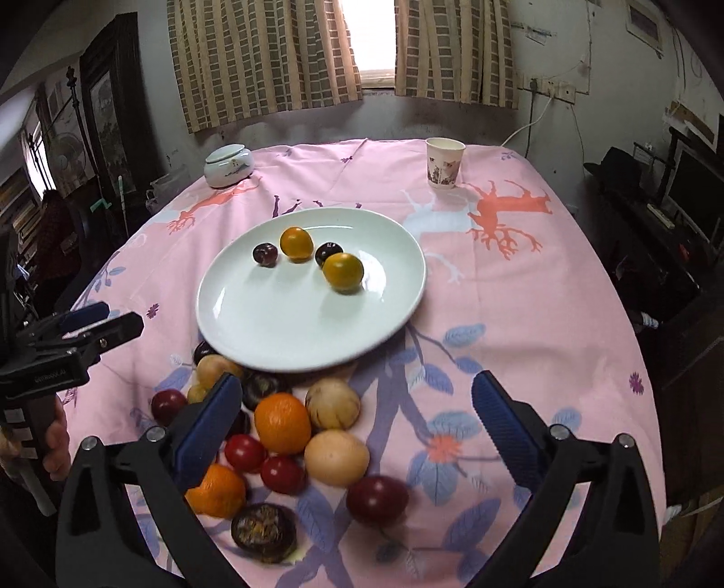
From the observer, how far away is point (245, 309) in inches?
11.64

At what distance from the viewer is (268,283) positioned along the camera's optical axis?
322 millimetres

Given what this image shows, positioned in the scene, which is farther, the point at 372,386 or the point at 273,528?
the point at 372,386

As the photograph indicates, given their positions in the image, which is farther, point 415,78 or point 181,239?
point 415,78

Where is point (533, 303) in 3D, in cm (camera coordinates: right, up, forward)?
(18.8, -0.8, 25.6)

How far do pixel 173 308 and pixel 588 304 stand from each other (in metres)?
0.525

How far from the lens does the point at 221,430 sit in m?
0.084

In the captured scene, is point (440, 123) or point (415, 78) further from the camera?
point (440, 123)

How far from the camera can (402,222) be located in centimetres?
39.1

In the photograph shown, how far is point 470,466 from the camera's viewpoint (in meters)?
0.165

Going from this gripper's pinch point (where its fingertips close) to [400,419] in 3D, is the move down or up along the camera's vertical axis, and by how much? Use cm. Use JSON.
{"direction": "down", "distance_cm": 6.2}

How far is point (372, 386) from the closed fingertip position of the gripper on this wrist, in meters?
0.109

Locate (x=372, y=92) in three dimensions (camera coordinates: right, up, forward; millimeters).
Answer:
(59, 853, 942)

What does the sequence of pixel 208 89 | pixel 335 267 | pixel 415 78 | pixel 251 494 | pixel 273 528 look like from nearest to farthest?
pixel 273 528
pixel 251 494
pixel 335 267
pixel 415 78
pixel 208 89

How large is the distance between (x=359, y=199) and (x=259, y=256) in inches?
8.64

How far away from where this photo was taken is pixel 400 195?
1.497 ft

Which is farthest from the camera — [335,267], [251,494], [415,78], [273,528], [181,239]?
[415,78]

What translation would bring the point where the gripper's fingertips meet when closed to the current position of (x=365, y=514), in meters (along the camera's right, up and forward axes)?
(0.004, -0.099, 0.004)

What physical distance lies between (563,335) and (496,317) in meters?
0.076

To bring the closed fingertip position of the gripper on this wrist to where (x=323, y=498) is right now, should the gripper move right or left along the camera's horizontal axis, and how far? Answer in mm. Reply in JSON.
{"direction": "left", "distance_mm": 27}

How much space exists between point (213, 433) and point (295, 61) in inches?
46.44

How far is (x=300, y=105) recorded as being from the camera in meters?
0.883

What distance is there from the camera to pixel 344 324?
0.270 metres

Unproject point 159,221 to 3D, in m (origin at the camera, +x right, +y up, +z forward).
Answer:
(-0.473, 0.177, 0.523)

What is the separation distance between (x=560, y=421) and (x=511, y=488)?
0.072 metres

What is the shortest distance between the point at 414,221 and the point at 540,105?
1.034 m

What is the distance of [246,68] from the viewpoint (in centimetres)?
88.8
